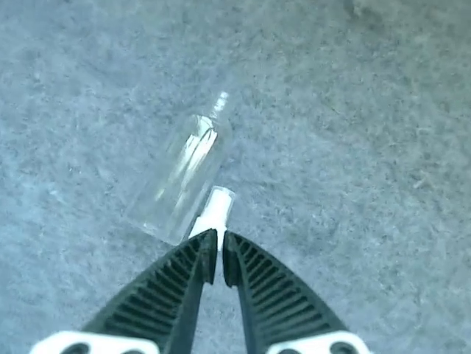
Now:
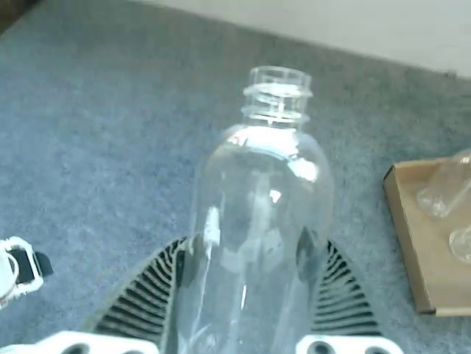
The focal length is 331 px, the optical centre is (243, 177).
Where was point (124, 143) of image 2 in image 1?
[128, 62]
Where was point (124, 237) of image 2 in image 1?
[104, 213]
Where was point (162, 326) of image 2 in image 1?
moved
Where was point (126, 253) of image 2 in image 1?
[103, 241]
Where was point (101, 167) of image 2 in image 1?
[86, 94]
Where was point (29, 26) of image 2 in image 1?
out of view
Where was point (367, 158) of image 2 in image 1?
out of view
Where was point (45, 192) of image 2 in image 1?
[1, 117]
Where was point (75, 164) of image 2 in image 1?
[50, 81]
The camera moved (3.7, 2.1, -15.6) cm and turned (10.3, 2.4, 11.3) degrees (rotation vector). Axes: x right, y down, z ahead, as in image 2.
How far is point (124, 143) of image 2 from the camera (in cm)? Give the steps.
Match in image 1: (128, 62)
Lens distortion: small
Corrected for the turn = (128, 62) rotated by (-10.3, -2.4, -11.3) degrees = (103, 149)
Parallax in x = 103 − 124 = -21 px
Pixels from centre = 103 − 243 = -140 px
Depth = (focal length × move right − pixels from centre × move ahead) / parallax = (331 × 3.7 − (-140) × (-15.6)) / (-21) = (1224.7 − 2184) / (-21) = -959.3 / (-21) = 45.7 cm
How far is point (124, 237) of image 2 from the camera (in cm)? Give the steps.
Match in image 1: (104, 213)
Lens distortion: small
Corrected for the turn = (104, 213) rotated by (-10.3, -2.4, -11.3) degrees = (97, 306)
Parallax in y = 306 − 237 = 69 px
Pixels from centre = 306 − 177 = 129 px
Depth = (focal length × move down − pixels from centre × move ahead) / parallax = (331 × 2.1 − 129 × (-15.6)) / 69 = (695.1 − (-2012.4)) / 69 = 2707.5 / 69 = 39.2 cm
